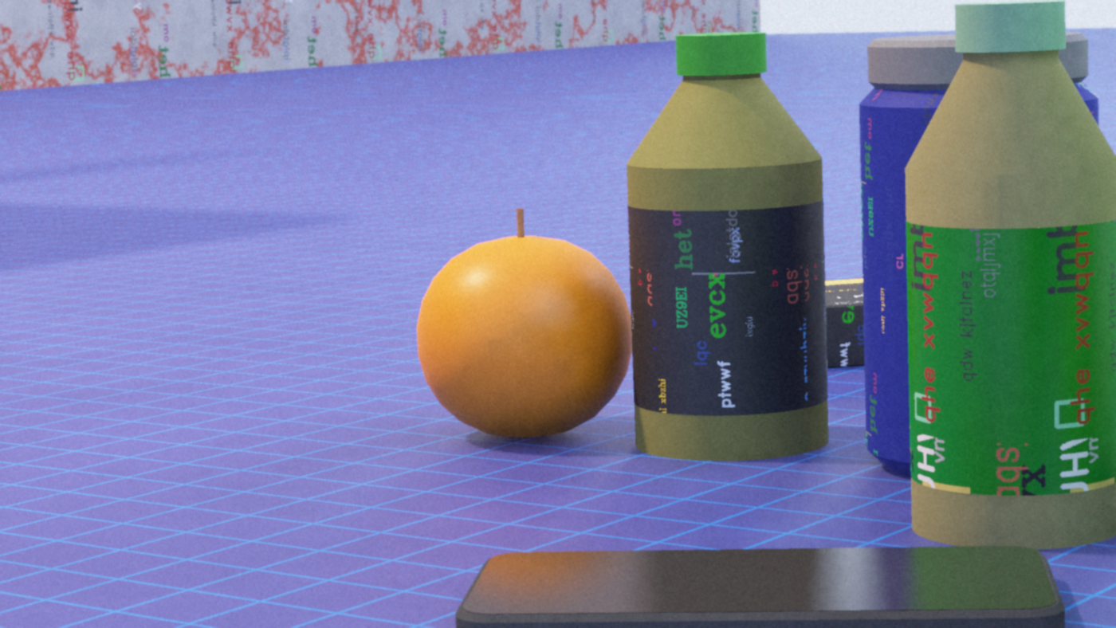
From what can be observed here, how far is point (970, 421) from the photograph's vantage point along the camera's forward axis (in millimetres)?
702

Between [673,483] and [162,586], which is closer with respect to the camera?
[162,586]

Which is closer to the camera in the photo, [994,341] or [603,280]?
[994,341]

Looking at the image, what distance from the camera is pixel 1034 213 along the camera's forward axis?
689 millimetres

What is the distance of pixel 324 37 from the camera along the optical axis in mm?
4971

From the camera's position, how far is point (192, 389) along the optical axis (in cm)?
103.6

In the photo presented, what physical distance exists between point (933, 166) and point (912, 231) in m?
0.02

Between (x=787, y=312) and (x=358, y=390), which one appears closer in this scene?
(x=787, y=312)

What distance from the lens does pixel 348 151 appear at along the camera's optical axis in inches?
96.48

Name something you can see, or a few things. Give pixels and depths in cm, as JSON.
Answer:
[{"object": "bottle", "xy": [727, 266], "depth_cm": 83.5}]

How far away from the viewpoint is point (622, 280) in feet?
4.43

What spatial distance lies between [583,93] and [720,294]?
8.675 feet

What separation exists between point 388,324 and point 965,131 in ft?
1.79

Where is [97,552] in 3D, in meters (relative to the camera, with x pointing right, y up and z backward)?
(-0.132, -0.068, -0.741)

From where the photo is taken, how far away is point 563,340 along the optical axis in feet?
2.84

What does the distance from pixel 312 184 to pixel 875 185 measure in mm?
1305

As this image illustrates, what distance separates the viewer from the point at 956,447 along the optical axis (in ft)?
2.31

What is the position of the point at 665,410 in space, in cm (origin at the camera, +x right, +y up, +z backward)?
(3.5, -3.2, -85.1)
